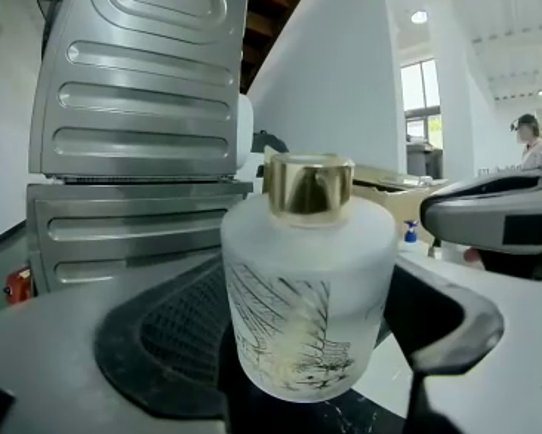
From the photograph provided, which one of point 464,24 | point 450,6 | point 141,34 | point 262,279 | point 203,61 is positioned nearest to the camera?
point 262,279

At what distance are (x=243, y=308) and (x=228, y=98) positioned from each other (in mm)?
537

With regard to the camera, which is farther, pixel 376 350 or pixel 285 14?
pixel 285 14

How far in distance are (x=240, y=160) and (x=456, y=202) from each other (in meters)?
0.55

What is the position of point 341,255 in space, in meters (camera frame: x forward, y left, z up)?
(0.075, -0.023, -0.014)

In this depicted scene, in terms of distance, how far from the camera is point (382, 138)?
969mm

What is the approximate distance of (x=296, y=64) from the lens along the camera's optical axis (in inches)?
53.12

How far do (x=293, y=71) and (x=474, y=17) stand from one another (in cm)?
228.1

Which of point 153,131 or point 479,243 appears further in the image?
point 153,131

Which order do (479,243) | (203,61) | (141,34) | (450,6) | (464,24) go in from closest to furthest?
1. (479,243)
2. (141,34)
3. (203,61)
4. (450,6)
5. (464,24)

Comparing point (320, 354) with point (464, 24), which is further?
point (464, 24)

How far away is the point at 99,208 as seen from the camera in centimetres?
42.1

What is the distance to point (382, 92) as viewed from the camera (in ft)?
2.96

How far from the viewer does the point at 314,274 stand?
7.4cm

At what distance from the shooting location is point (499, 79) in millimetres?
2311

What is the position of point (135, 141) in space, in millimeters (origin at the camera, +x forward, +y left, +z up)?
(424, 291, 143)

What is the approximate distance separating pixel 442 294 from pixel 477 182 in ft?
0.35

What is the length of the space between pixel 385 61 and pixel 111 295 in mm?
1374

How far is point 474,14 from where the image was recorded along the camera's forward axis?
1.11 m

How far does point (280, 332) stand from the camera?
0.10 meters

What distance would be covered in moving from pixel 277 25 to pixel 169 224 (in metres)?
1.63

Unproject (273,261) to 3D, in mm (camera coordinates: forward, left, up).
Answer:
(78, -1, -15)

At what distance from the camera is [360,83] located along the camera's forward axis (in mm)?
988
